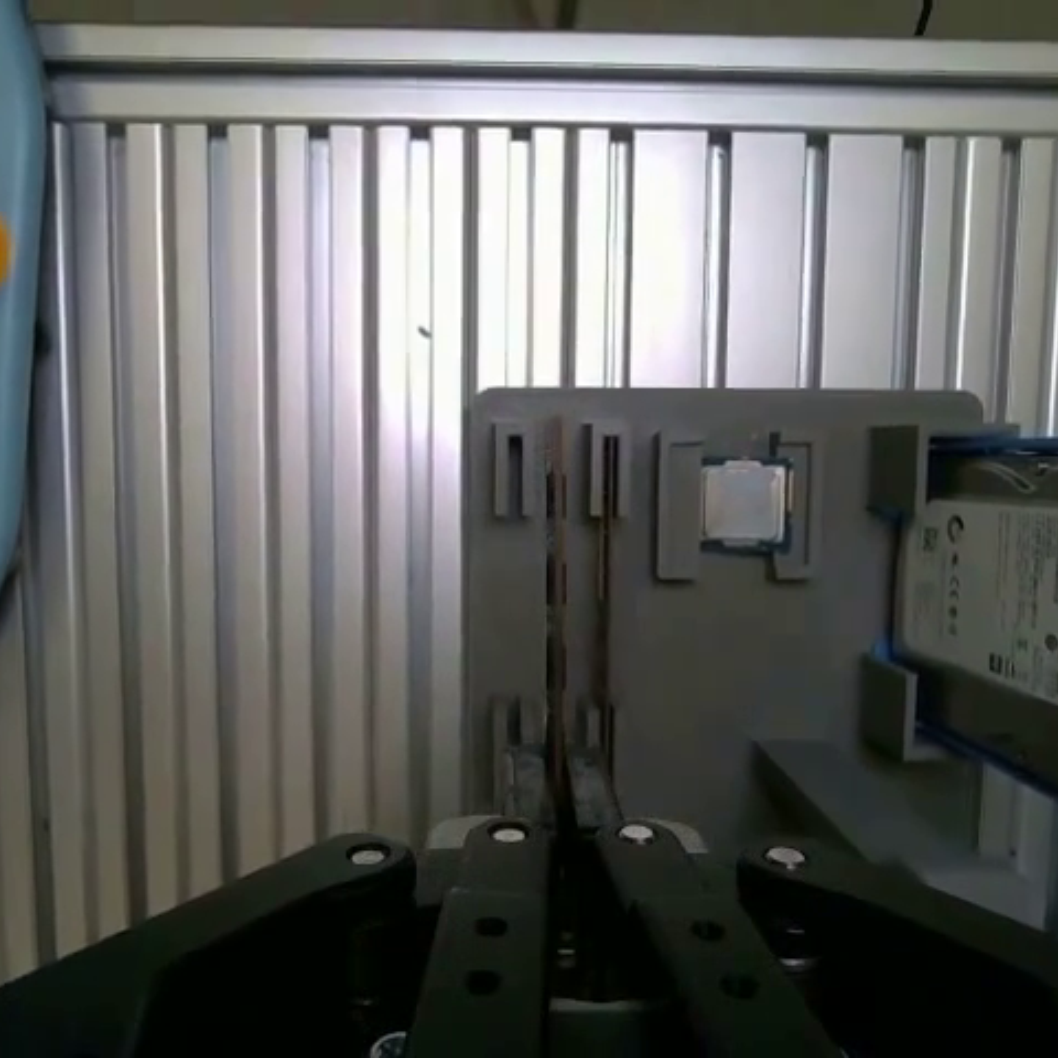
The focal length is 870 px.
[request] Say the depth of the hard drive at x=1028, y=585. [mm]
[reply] The hard drive at x=1028, y=585 appears at a camera distance of 267 mm.
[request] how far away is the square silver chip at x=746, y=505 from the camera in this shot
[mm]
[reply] Measured from the camera, the square silver chip at x=746, y=505 is 340 mm away.
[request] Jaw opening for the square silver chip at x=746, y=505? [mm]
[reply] The square silver chip at x=746, y=505 measures 32 mm across.
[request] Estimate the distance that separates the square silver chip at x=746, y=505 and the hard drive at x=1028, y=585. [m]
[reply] The actual distance between the square silver chip at x=746, y=505 and the hard drive at x=1028, y=585 is close to 0.102 m.
